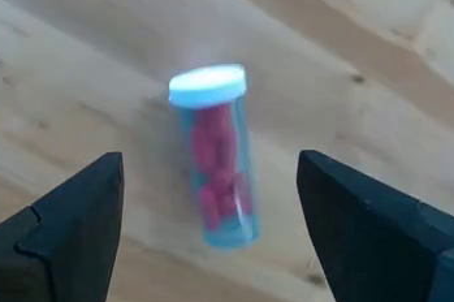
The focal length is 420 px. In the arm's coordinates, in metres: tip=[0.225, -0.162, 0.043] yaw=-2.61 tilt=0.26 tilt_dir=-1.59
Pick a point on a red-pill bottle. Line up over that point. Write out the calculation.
Red-pill bottle: at (208, 89)
Where the gripper would land: (192, 132)
Error right in the image ≈ 0.005 m
Error up in the image ≈ 0.016 m
Image right, in the arm's axes = (cos(yaw), sin(yaw)) = (cos(-2.61), sin(-2.61)) = (-0.862, -0.507)
Image up, in the arm's axes = (-sin(yaw), cos(yaw)) = (0.507, -0.862)
Move = error right × image right + error up × image up = 0.005 × (-0.862, -0.507) + 0.016 × (0.507, -0.862) = (0.004, -0.016) m
New position = tip + move = (0.225, -0.162) + (0.004, -0.016) = (0.229, -0.178) m
Length of the move = √(0.004² + (-0.016)²) = 0.016 m
Lined up before the move (within 0.02 m)? 0.016 < 0.02, so yes
